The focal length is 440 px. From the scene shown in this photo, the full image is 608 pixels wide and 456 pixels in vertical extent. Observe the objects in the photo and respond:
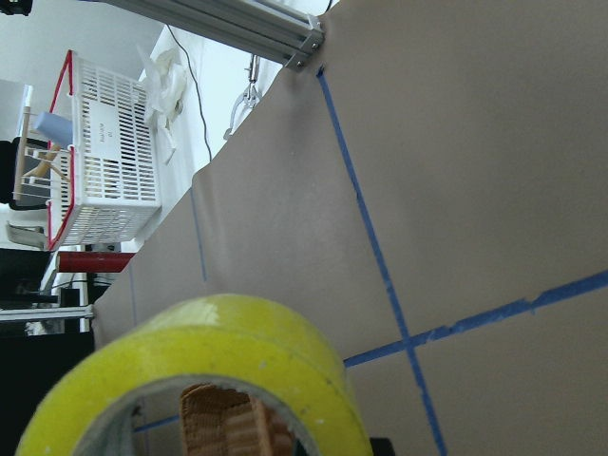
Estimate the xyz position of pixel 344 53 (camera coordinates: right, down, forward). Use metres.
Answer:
(0.047, -0.206, 0.523)

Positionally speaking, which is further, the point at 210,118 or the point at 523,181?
the point at 210,118

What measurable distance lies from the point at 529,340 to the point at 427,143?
19.6 centimetres

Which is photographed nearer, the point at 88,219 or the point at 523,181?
the point at 523,181

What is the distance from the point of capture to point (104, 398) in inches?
4.21

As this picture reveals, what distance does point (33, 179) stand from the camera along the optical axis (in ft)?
4.33

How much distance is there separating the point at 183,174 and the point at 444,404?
3.051 feet

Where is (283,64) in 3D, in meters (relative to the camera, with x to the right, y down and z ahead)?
(-0.028, -0.213, 0.576)

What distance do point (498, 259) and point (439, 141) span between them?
0.12m

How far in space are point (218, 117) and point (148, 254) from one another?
35.9 cm

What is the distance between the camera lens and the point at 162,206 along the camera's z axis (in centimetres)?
125.9

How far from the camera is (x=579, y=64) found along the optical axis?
320 mm

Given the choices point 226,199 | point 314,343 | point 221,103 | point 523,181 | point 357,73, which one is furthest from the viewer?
point 221,103

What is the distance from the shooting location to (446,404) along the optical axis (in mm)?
392

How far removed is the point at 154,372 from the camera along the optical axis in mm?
106

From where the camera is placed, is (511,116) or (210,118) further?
(210,118)

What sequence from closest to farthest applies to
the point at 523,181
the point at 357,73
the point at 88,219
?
the point at 523,181
the point at 357,73
the point at 88,219

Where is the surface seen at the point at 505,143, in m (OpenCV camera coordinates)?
(0.165, -0.068, 0.361)

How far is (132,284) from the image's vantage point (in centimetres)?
111.5

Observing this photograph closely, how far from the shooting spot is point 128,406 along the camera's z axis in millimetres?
110

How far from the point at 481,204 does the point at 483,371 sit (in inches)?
5.52

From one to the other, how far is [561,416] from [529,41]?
0.29 m

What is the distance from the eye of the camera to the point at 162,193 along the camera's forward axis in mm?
1264
